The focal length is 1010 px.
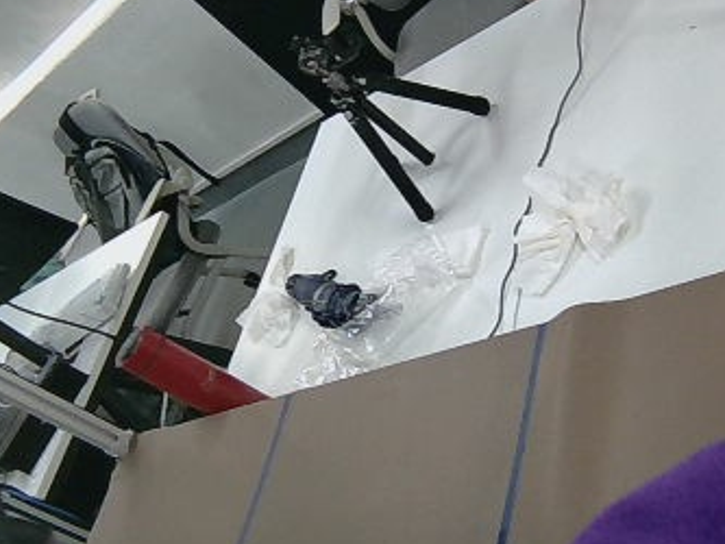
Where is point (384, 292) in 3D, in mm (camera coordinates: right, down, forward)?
(30, 28, 1359)

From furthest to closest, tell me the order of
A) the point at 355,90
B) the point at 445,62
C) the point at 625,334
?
the point at 445,62
the point at 355,90
the point at 625,334

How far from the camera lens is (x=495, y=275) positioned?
1.206m

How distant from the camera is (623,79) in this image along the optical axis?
3.996 feet

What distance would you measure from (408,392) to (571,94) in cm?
49.4

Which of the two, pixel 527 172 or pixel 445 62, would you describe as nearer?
pixel 527 172

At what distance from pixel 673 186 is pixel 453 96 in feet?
1.515

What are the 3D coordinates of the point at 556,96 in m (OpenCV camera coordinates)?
(0.255, -0.231, 1.313)

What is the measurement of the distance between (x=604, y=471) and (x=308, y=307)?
750 millimetres

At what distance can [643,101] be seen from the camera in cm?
116.6

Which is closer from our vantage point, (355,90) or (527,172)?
(527,172)

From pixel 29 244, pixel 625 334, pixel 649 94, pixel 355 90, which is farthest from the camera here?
pixel 29 244

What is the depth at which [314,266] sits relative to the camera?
1585 millimetres

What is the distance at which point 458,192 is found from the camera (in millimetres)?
1374

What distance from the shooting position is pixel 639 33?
1245 millimetres

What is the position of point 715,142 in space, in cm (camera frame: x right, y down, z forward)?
(37.0, -13.6, 103.3)

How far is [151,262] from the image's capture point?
234.1cm

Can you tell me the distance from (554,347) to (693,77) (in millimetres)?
421

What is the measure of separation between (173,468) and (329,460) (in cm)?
34.9

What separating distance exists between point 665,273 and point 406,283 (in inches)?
16.49

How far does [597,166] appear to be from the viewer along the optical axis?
1166 mm

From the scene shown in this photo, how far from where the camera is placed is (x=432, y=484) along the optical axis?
92.4cm

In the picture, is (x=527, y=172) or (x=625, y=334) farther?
(x=527, y=172)
